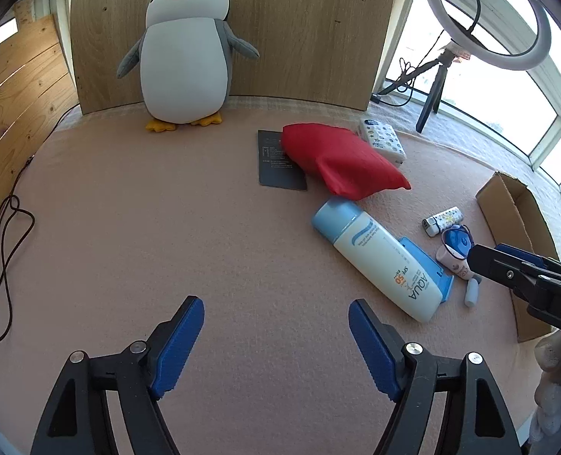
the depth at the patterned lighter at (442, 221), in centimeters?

~22.9 cm.

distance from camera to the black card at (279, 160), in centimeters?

~25.5 cm.

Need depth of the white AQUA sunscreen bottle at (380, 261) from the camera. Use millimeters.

~175 mm.

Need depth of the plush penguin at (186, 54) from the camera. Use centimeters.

~18.5 cm.

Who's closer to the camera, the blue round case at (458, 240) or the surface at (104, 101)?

The blue round case at (458, 240).

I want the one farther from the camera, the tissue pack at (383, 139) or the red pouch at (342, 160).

The tissue pack.

